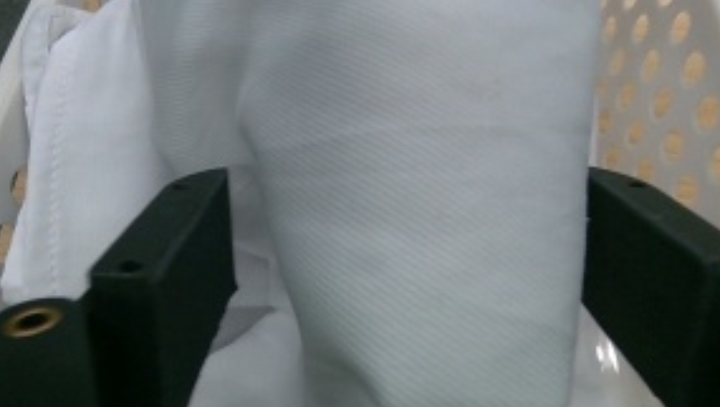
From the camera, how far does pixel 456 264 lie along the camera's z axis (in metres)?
0.063

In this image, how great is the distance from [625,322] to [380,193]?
4.5cm

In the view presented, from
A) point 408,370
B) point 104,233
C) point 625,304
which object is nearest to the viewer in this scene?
point 408,370

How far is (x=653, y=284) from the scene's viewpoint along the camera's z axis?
0.250 ft

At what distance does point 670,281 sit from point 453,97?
0.038m

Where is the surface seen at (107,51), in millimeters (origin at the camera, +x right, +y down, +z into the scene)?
(-59, -36, 125)

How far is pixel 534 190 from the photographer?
67 millimetres

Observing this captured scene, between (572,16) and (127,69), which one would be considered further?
(127,69)

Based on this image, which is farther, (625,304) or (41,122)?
(41,122)

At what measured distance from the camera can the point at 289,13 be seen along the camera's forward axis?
0.262 ft

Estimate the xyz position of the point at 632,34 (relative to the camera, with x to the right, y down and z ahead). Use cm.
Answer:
(8.5, -5.3, 16.9)

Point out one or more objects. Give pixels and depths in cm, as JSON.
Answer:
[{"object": "basket", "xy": [680, 34], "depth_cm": 14.5}]

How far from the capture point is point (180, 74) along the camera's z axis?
0.096m

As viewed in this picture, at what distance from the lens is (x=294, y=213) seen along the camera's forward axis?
0.237 feet

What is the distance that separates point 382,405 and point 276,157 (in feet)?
0.117

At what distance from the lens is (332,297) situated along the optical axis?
66 mm

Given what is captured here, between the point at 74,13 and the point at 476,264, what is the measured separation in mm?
122

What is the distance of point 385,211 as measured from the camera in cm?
6.5
